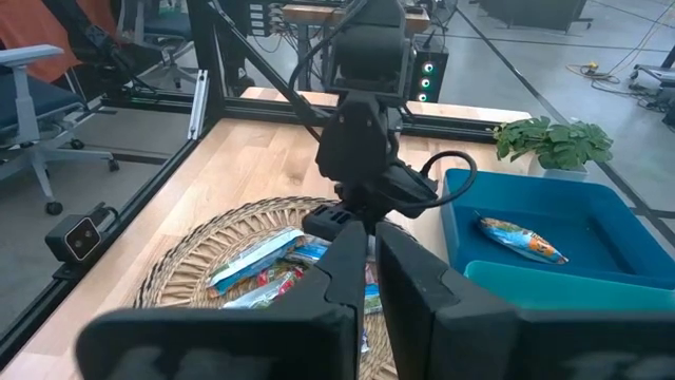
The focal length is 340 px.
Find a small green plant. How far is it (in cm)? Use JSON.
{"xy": [571, 144], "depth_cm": 52.7}
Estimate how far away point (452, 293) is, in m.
0.064
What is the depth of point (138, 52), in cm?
282.9
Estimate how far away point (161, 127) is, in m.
2.490
